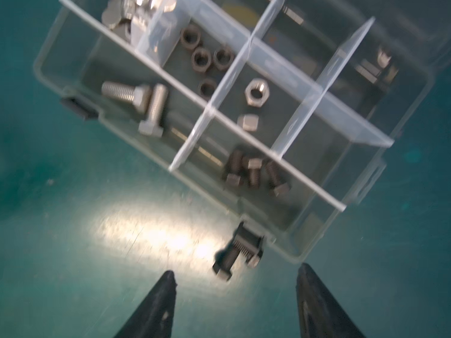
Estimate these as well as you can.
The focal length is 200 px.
What's the sideways correction so the jaws line up with the silver nut at pixel (256, 92)? Report lengths in inches. -> Right by 1.3 in.
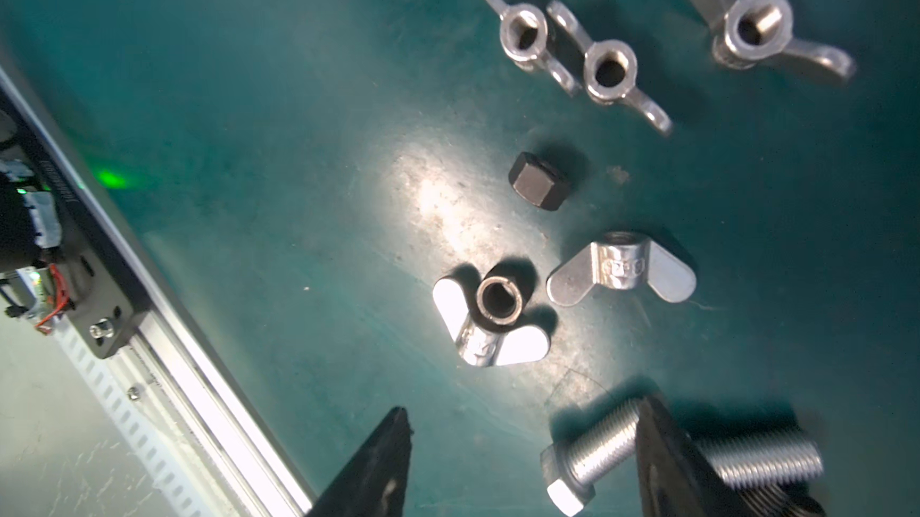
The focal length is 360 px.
What's the sideways correction so the jaws line up with the silver bolt? Report lengths in inches. -> Right by 1.4 in.
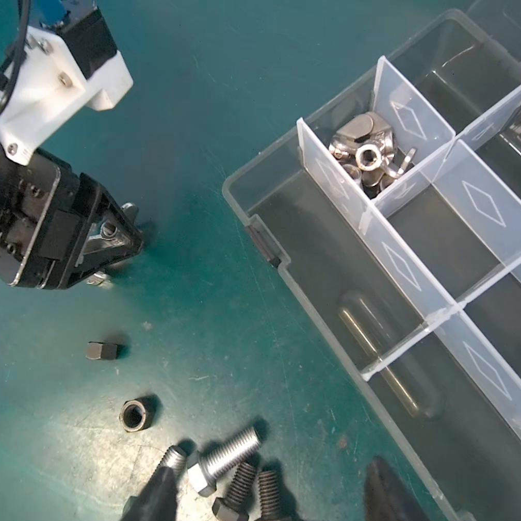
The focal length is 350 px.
What's the sideways correction so the jaws line up with the organizer box at pixel (303, 236)? Report lengths in inches. -> Right by 1.4 in.
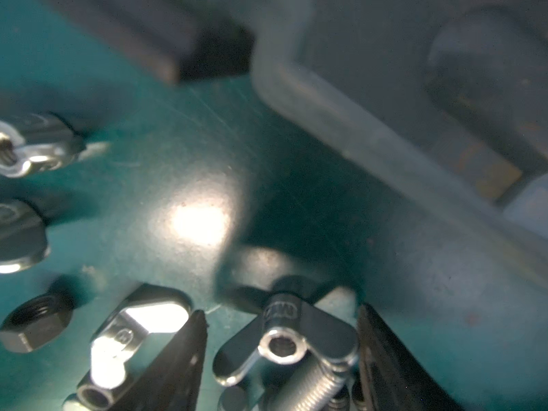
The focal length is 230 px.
What's the sideways correction so the jaws line up with the black nut? Report lengths in inches. -> Left by 4.1 in.
